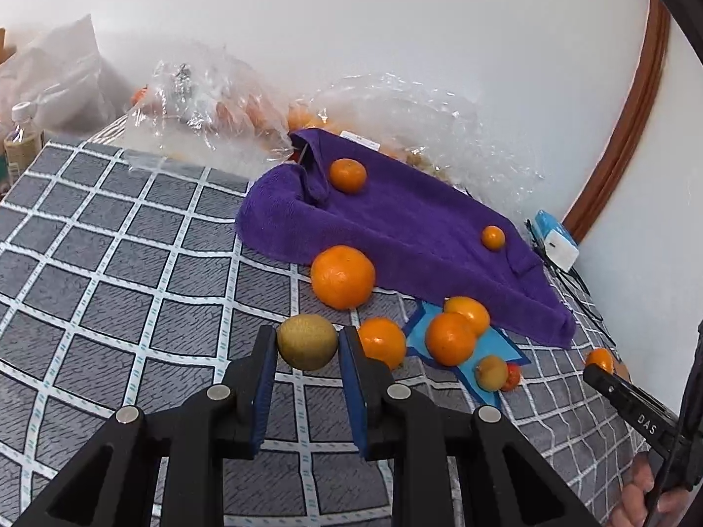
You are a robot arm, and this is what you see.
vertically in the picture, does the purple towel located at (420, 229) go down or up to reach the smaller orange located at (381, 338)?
down

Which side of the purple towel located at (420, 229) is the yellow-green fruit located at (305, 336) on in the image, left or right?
left

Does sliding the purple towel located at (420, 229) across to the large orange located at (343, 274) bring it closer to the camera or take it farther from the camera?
closer

